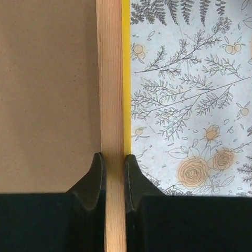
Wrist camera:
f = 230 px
**Question:** Between the bare wood rail at (110, 78) and the spot at (77, 48), what's the distance?
**Answer:** They're about 3.1 inches apart.

**Question:** Estimate the true distance between the spot at (179, 35) and the spot at (211, 30).
**Answer:** That's roughly 1.5 inches.

**Question:** Which one is more in the foreground, the bare wood rail at (110, 78) or the spot at (211, 30)?
**Answer:** That would be the bare wood rail at (110, 78).

